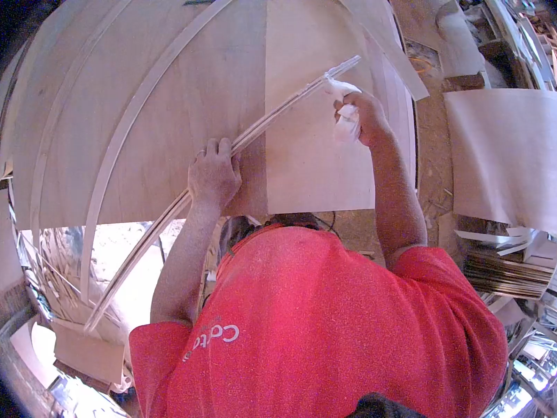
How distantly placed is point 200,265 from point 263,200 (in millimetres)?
200

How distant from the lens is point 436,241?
1.51 meters

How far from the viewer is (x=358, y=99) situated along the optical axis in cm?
33.6

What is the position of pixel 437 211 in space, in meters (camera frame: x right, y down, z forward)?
(1.349, 0.006, 1.461)

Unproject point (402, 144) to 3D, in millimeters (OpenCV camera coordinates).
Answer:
(327, -176, 486)

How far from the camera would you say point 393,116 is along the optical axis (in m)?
0.47

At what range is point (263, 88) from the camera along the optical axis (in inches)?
16.92

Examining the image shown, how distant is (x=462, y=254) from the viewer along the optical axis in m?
1.53

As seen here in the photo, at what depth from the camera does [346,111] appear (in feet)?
1.17

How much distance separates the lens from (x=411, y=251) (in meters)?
0.31

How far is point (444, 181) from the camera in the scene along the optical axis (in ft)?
4.43

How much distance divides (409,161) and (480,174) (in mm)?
1469

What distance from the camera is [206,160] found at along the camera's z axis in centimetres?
38.4

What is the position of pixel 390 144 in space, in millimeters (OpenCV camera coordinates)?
(202, -119, 338)
